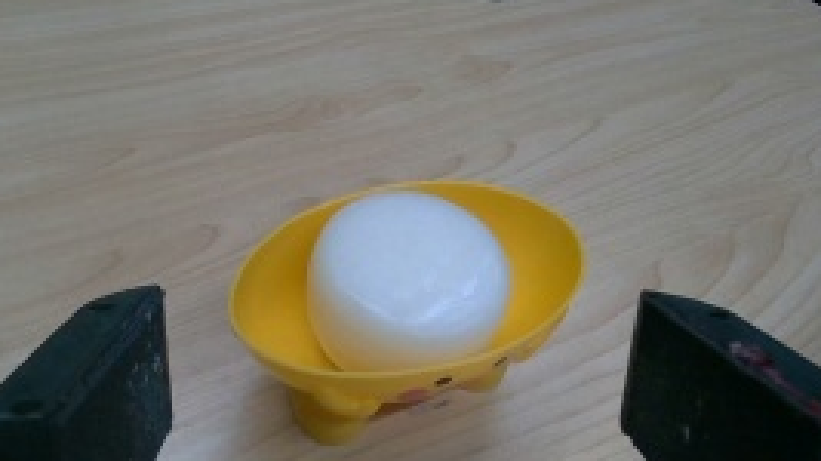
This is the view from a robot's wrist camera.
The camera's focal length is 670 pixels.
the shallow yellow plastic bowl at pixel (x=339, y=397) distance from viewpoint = 20 cm
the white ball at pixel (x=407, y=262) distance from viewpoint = 21 cm
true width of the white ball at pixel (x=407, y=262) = 6 cm
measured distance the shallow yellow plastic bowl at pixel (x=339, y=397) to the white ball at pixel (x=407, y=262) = 5 cm
